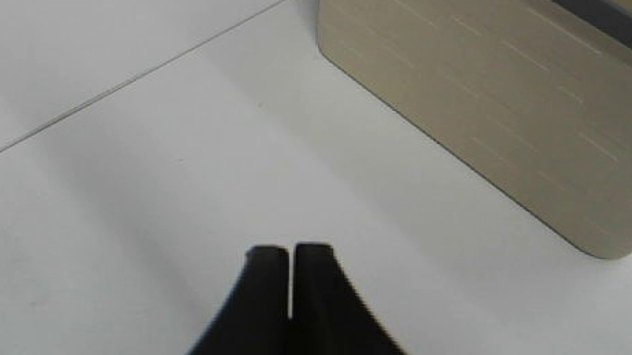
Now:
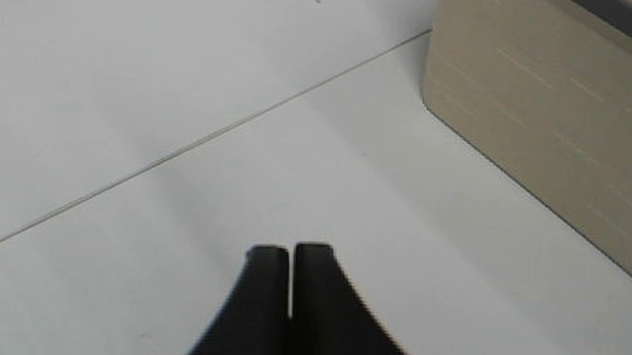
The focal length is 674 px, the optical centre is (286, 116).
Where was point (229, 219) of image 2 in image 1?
[123, 181]
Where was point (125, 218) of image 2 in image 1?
[10, 187]
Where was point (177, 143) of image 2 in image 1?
[64, 105]
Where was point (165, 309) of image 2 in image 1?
[58, 277]
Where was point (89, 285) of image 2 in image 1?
out of view
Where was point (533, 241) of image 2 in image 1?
[427, 179]
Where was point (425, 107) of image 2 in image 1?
[321, 54]
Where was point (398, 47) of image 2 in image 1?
out of view
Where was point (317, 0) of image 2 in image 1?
out of view
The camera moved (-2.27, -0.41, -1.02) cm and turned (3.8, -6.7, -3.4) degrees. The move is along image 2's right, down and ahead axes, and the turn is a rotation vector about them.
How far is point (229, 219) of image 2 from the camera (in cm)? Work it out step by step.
In image 1: (123, 181)
Lens distortion: small
Without the rotation = (123, 181) rotated by (-3.8, 6.7, 3.4) degrees = (199, 217)
Disparity in x = 199 - 229 = -30 px
Pixels from centre = 199 - 286 = -87 px
Depth = (focal length * move right - pixels from centre * move ahead) / disparity = (674 * (-2.27) - (-87) * (-1.02)) / (-30) = (-1529.98 - 88.74) / (-30) = -1618.72 / (-30) = 54.0 cm
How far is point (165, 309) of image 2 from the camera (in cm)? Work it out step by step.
In image 1: (58, 277)
Lens distortion: small
Without the rotation = (58, 277) rotated by (-3.8, 6.7, 3.4) degrees = (130, 308)
Disparity in x = 130 - 165 = -35 px
Pixels from centre = 130 - 286 = -156 px
Depth = (focal length * move right - pixels from centre * move ahead) / disparity = (674 * (-2.27) - (-156) * (-1.02)) / (-35) = (-1529.98 - 159.12) / (-35) = -1689.1 / (-35) = 48.3 cm
